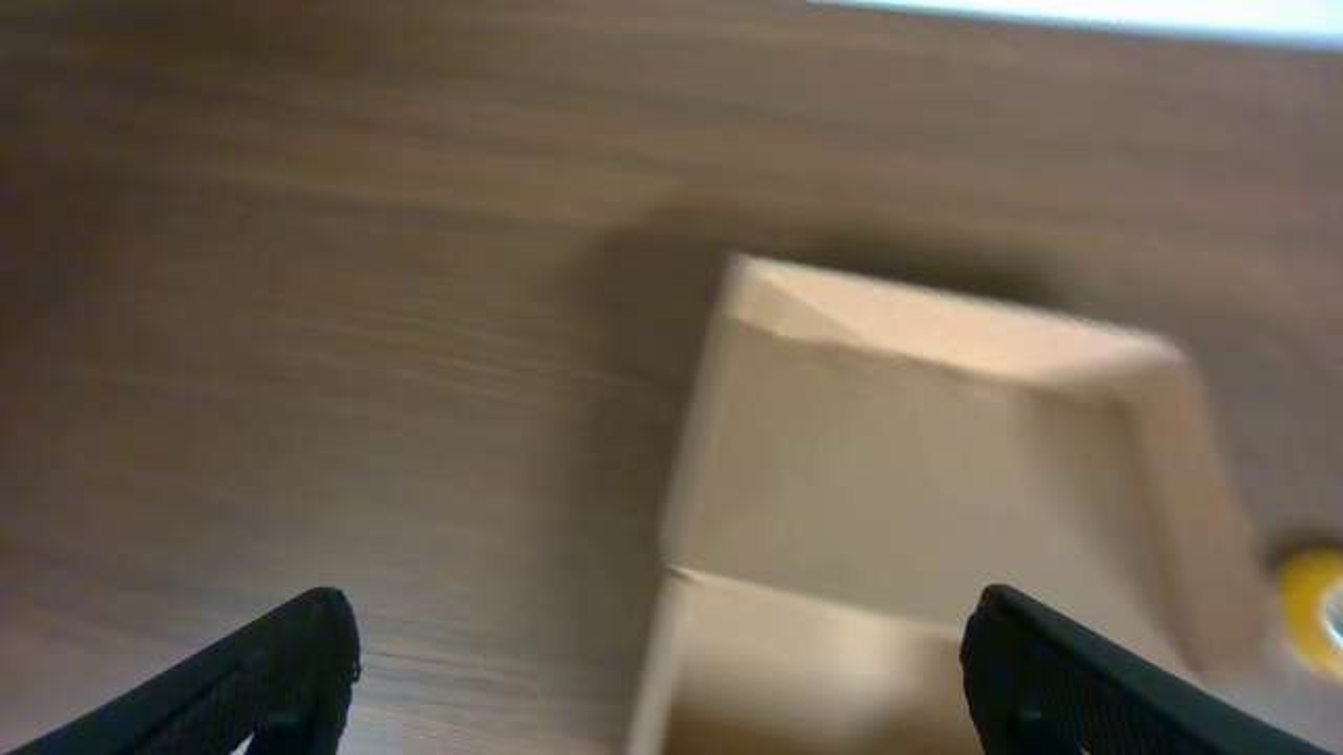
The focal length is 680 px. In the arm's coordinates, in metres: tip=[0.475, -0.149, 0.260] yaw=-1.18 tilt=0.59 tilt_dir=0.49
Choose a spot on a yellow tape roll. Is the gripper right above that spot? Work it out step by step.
Yellow tape roll: pixel (1308, 605)
Spot straight below the gripper: (702, 524)
Error right in the image ≈ 0.282 m
Error up in the image ≈ -0.039 m
Image right, in the arm's axes = (cos(yaw), sin(yaw)) = (cos(-1.18), sin(-1.18)) = (0.381, -0.925)
Image up, in the arm's axes = (-sin(yaw), cos(yaw)) = (0.925, 0.381)
Move = error right · image right + error up · image up = 0.282 · (0.381, -0.925) + (-0.039) · (0.925, 0.381) = (0.071, -0.276) m
Target = tip + move = (0.475, -0.149) + (0.071, -0.276) = (0.546, -0.425) m
Length of the move = √(0.071² + (-0.276)²) = 0.285 m
Lined up (within 0.02 m)? 0.285 ≥ 0.02, so no
